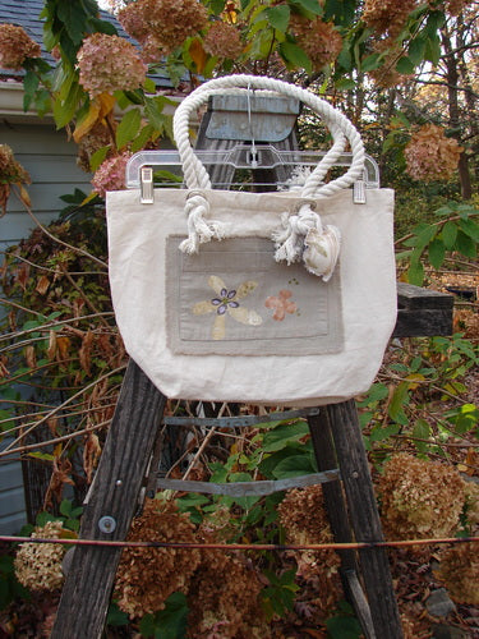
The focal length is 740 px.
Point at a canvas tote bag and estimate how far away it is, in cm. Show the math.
Location: (256, 275)
Endpoints: (110, 267), (394, 285)
Span in pixels = sqrt((394 - 110)**2 + (285 - 267)**2) = 285 px
Physical span ~ 40.6 cm
Depth = focal length * physical span / span in pixels = 740 * 40.6 / 285 = 105.4 cm
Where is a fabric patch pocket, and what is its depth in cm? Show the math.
Location: (248, 302)
Endpoints: (166, 286), (341, 320)
Span in pixels = sqrt((341 - 166)**2 + (320 - 286)**2) = 178 px
Physical span ~ 25.5 cm
Depth = focal length * physical span / span in pixels = 740 * 25.5 / 178 = 106.0 cm
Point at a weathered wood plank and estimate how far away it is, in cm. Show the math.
Location: (423, 312)
Endpoints: (397, 307), (451, 317)
Span in pixels = sqrt((451 - 397)**2 + (317 - 307)**2) = 55 px
Physical span ~ 8.2 cm
Depth = focal length * physical span / span in pixels = 740 * 8.2 / 55 = 110.3 cm
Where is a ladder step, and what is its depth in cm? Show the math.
Location: (249, 486)
Endpoints: (157, 487), (339, 478)
Span in pixels = sqrt((339 - 157)**2 + (487 - 478)**2) = 182 px
Physical span ~ 27.9 cm
Depth = focal length * physical span / span in pixels = 740 * 27.9 / 182 = 113.4 cm
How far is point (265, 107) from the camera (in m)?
1.12
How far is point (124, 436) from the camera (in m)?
1.09
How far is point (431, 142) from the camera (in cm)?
140.3
